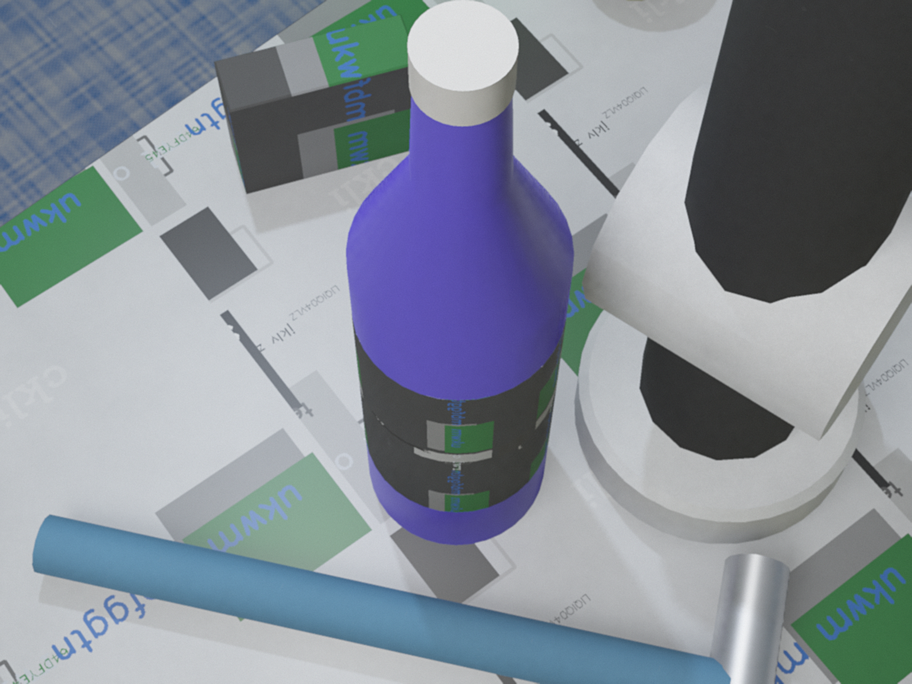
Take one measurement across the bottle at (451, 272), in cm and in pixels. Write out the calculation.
True size ≈ 7.4 cm
Edge pixels: (348, 284), (573, 260)
Apparent size = √((573 - 348)² + (284 - 260)²) = 226 px
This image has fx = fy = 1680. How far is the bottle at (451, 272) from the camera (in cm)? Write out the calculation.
Distance = focal length · true size / apparent size = 1680 · 7.4 / 226 = 55.0 cm
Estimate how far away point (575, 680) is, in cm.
66.2
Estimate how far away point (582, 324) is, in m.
0.754
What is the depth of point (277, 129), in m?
0.743
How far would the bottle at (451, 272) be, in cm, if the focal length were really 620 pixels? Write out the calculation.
Distance = focal length · true size / apparent size = 620 · 7.4 / 226 = 20.3 cm
